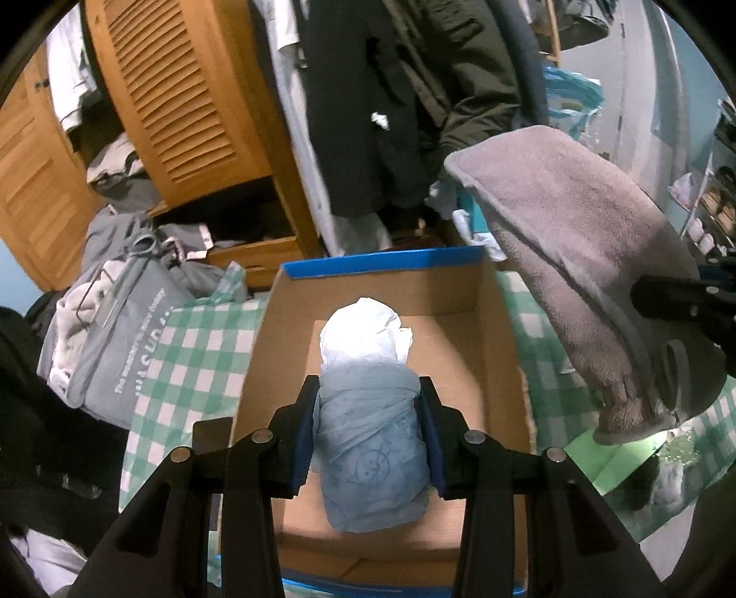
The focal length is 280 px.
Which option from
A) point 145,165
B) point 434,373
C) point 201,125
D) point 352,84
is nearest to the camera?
point 434,373

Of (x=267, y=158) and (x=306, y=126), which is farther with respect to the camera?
(x=267, y=158)

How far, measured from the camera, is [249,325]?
1.339ft

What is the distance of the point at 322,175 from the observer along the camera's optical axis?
1.788 ft

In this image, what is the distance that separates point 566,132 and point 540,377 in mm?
528

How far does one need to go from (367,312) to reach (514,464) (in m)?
0.08

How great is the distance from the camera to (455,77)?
388 mm

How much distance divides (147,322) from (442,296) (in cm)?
51.5

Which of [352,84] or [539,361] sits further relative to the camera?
[352,84]

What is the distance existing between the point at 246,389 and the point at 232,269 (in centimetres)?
47.9

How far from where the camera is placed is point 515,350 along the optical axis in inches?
7.40

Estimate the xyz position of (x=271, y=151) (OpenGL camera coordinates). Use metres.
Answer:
(-0.230, 0.382, -0.575)

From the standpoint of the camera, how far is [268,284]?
918 mm

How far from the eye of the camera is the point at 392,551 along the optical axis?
19.9 centimetres

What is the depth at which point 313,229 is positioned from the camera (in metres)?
0.80

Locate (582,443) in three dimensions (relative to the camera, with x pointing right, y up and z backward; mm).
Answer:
(237, -146, -216)

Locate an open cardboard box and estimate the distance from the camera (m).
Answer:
[474, 331], 0.330 m

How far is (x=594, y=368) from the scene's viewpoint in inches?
4.12
